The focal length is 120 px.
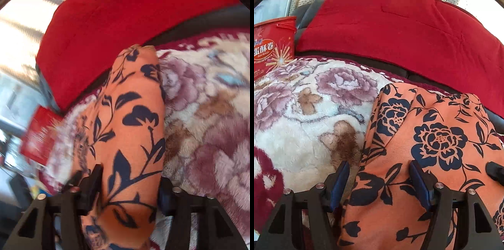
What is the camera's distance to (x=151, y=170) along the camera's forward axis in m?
0.083

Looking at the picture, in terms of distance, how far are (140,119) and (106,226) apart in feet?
0.317

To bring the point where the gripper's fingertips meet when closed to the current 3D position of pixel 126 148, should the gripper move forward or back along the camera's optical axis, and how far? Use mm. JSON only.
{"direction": "back", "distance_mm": 36}

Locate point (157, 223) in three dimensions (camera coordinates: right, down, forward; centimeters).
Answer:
(3.8, 10.8, 9.4)

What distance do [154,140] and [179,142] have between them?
2.18 inches

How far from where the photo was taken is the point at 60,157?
42.7 cm

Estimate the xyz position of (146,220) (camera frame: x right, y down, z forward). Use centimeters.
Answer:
(1.7, 7.3, 6.8)

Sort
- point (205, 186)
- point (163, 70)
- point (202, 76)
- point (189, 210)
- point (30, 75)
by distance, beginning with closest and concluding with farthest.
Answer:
point (189, 210)
point (205, 186)
point (202, 76)
point (163, 70)
point (30, 75)

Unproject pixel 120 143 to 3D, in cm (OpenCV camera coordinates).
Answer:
(-0.3, 1.5, 9.4)

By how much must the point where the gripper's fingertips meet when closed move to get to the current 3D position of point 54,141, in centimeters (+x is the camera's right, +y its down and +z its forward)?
(-39.1, 3.6, 44.8)

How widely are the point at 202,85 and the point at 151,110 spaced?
11.5 centimetres

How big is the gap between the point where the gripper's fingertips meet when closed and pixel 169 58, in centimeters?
23.6

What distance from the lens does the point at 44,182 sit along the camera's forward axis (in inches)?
19.83

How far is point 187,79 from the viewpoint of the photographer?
0.167 metres

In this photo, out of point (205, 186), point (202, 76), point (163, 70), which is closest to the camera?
point (205, 186)

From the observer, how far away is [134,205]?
0.071 m

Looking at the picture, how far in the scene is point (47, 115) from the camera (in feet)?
1.971

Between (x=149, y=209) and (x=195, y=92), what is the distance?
0.160 meters

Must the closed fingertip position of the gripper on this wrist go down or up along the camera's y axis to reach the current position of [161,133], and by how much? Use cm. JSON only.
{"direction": "up", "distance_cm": 4.0}

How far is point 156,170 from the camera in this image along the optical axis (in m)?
0.084

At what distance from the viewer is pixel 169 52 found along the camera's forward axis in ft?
0.735

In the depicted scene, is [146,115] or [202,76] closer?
[146,115]

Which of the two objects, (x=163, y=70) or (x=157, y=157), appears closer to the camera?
(x=157, y=157)

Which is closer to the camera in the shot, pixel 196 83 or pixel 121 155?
pixel 121 155

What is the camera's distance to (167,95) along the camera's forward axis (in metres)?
0.176

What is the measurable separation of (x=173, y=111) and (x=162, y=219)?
140 millimetres

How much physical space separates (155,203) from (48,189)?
0.596 meters
